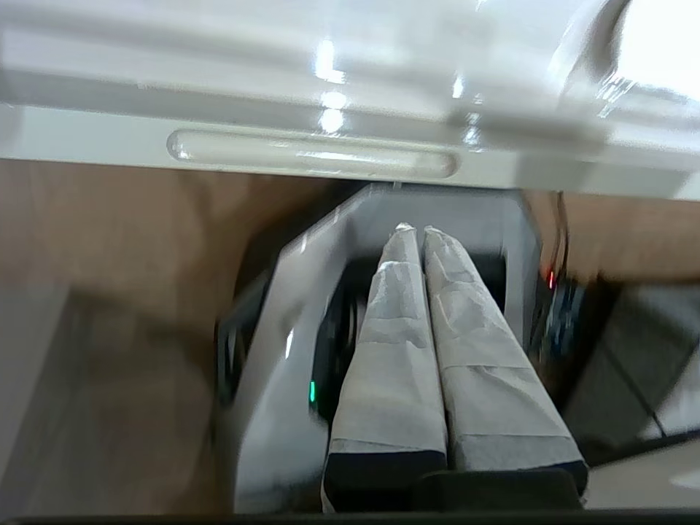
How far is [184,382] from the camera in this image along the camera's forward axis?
90.6 centimetres

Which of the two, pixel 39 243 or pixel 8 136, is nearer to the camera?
pixel 8 136

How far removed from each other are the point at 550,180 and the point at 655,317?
0.958m

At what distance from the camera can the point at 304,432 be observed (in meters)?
0.776

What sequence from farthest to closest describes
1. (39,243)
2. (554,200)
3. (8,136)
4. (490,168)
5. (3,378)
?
1. (554,200)
2. (39,243)
3. (3,378)
4. (490,168)
5. (8,136)

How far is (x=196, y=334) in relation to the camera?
0.881m

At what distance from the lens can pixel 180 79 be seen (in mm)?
218

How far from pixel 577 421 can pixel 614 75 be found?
3.305 feet

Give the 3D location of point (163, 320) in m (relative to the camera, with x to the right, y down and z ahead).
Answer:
(-0.330, 0.103, 0.858)

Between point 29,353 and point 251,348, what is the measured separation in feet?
0.931

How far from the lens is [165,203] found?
791 millimetres

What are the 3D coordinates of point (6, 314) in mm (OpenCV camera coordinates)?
(-486, 74, 694)

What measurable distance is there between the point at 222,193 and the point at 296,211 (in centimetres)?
12.9

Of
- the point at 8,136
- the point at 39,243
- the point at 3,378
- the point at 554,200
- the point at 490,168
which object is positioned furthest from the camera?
the point at 554,200

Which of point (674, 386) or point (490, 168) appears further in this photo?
point (674, 386)

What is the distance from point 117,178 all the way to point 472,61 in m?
0.581

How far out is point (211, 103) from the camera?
0.210 meters

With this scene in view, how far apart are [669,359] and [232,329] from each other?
0.886 meters

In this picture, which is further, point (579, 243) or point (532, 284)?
point (579, 243)

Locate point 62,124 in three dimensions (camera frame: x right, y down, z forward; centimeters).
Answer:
(-9.8, -4.7, 16.7)

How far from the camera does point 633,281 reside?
1.255 m

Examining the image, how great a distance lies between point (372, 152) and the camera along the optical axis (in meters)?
0.205

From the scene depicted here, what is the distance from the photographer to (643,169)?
26.1cm
